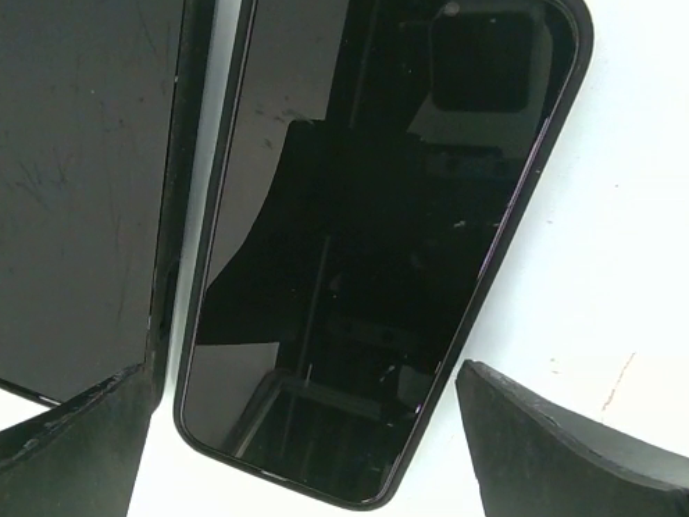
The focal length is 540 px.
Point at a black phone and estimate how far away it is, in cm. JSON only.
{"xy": [397, 110], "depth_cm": 12.3}
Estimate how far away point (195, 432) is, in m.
0.177
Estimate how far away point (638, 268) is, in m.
0.134
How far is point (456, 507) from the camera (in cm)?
17.6
